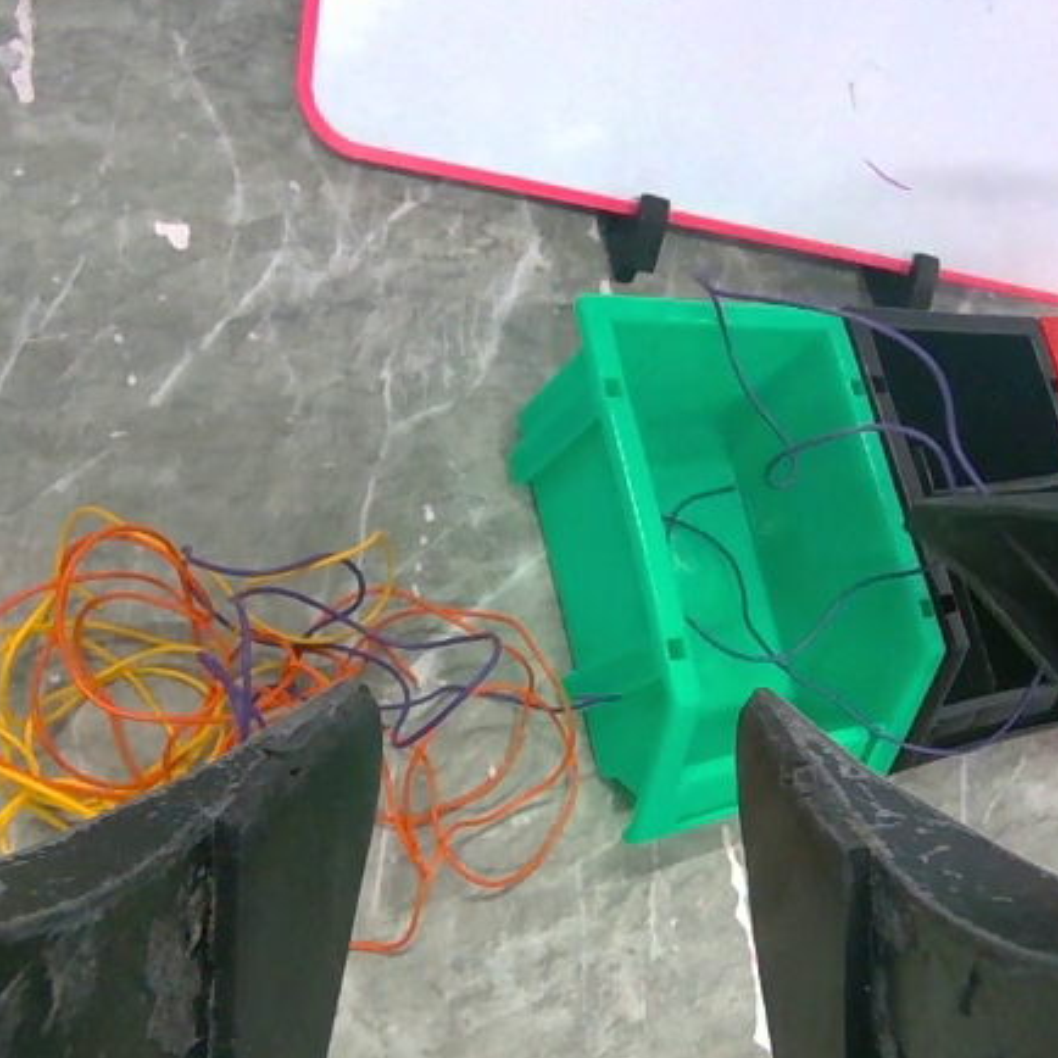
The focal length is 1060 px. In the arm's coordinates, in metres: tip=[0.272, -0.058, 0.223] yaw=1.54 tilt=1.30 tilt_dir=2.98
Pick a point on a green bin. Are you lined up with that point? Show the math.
Green bin: pixel (656, 381)
Going straight down, the gripper lands at: (265, 860)
Error right in the picture ≈ 0.116 m
Error up in the picture ≈ 0.185 m
Picture right, in the arm's axes = (cos(yaw), sin(yaw)) = (cos(1.54), sin(1.54)) = (0.031, 1.000)
Picture up, in the arm's axes = (-sin(yaw), cos(yaw)) = (-1.000, 0.031)
Move = error right * picture right + error up * picture up = 0.116 * (0.031, 1.000) + 0.185 * (-1.000, 0.031) = (-0.181, 0.122) m
Goal = tip + move = (0.272, -0.058) + (-0.181, 0.122) = (0.091, 0.064) m
Length of the move = sqrt((-0.181)^2 + 0.122^2) = 0.218 m
Lined up (within 0.02 m)? 0.218 >= 0.02, so no
